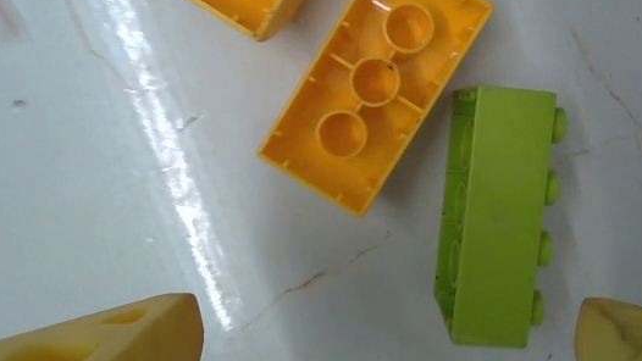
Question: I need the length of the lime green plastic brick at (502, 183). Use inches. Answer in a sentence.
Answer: It's 2.4 in long.

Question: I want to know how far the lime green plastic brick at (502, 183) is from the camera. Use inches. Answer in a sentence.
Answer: The lime green plastic brick at (502, 183) sits about 4.5 in away.

